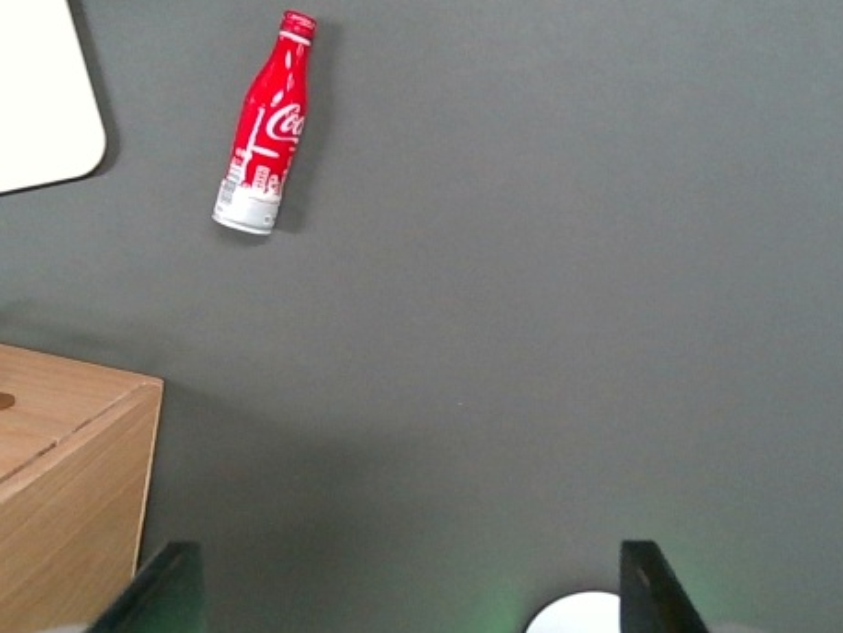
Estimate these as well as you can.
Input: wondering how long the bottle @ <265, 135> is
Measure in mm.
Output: 186mm
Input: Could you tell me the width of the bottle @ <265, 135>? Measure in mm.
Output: 50mm
